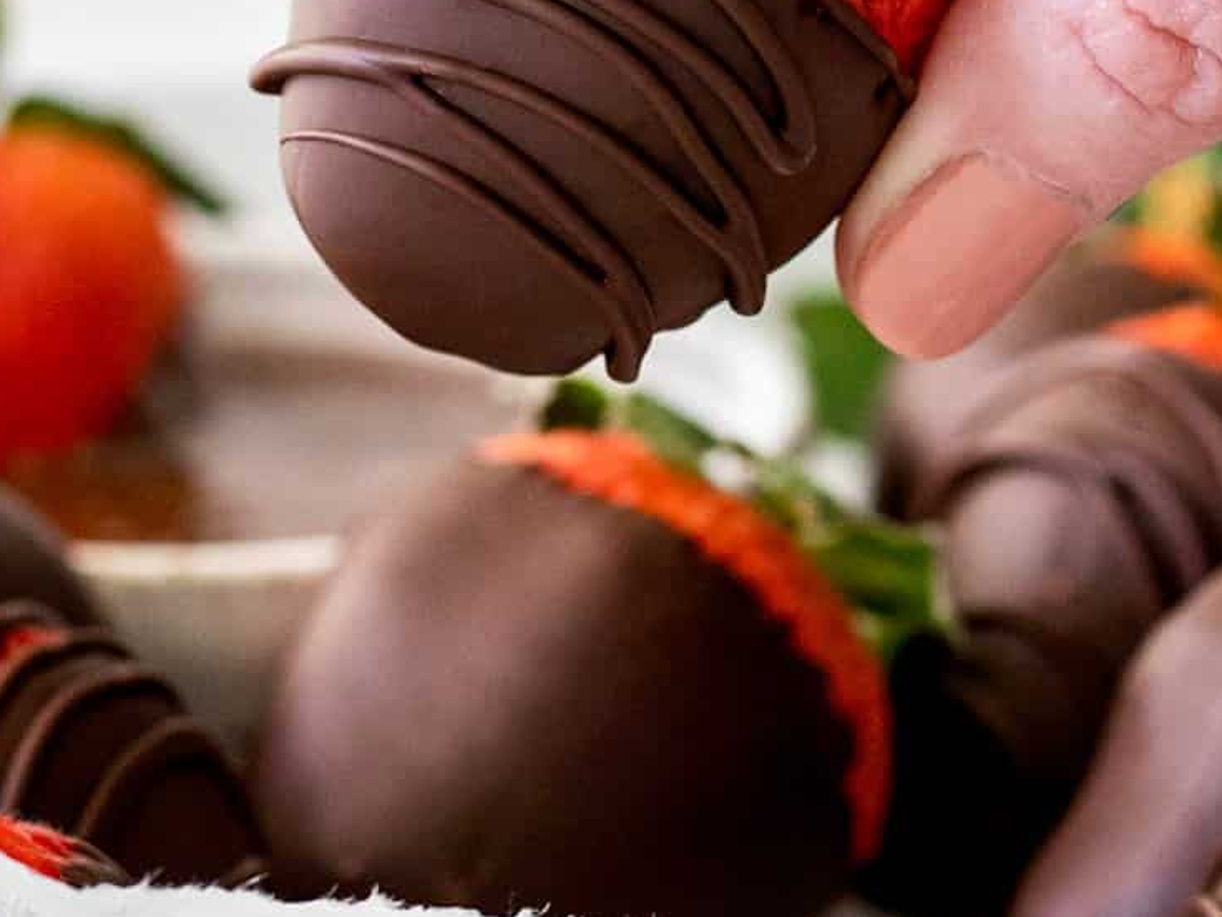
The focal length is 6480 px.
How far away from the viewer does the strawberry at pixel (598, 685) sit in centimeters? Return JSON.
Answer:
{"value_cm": 37.0}
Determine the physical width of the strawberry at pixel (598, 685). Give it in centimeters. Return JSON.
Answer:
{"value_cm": 3.9}
